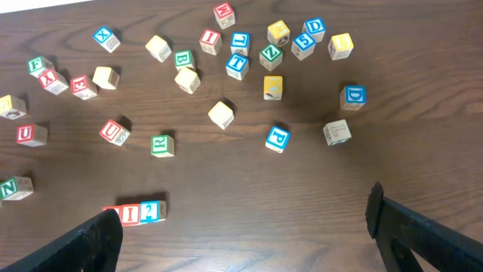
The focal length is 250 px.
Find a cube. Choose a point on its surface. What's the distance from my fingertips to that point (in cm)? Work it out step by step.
Where the fingertips would meet: at (238, 224), depth ≈ 9.5 cm
Cube: at (336, 128), depth ≈ 37.8 cm
Forward = object depth − fingertip depth = 37.8 − 9.5 = 28.3 cm
Right of the fingertips ≈ 15.0 cm
Down from the fingertips ≈ -4.4 cm
Distance = √(forward² + right² + down²) = √(28.3² + 15.0² + (-4.4)²) = 32.3 cm
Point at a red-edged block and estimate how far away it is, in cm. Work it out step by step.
Location: (130, 210)
Edges: (130, 204), (130, 225)
Size in the image = 225 − 204 = 21 px
True size ≈ 3.1 cm
Depth = focal length × true size ÷ size in the image = 250 × 3.1 ÷ 21 = 36.9 cm
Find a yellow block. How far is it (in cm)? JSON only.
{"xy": [279, 29], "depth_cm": 43.6}
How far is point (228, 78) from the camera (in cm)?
45.3
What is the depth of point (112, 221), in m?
0.08
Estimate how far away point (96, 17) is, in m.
0.52
